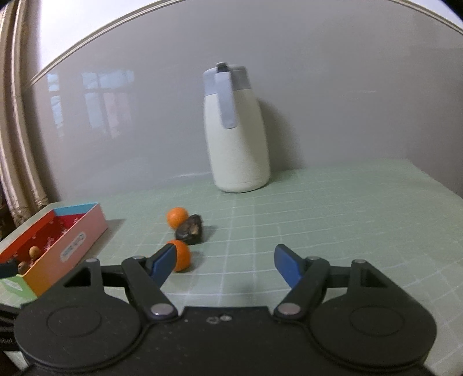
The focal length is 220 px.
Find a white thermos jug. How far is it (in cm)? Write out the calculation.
Pixel: (249, 151)
Endpoints: (205, 131), (262, 122)
Size in pixels = sqrt((262 - 205)^2 + (131 - 122)^2) = 58 px
Actual size ≈ 12.1 cm
Depth = focal length * actual size / size in pixels = 220 * 12.1 / 58 = 45.9 cm
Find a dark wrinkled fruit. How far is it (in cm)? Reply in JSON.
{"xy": [188, 231], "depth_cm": 30.1}
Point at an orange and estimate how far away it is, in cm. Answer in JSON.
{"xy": [184, 256], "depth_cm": 25.0}
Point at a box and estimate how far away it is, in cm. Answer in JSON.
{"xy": [84, 221], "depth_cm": 32.7}
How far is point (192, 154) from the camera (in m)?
0.568
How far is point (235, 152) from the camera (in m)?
0.417
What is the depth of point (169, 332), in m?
0.047
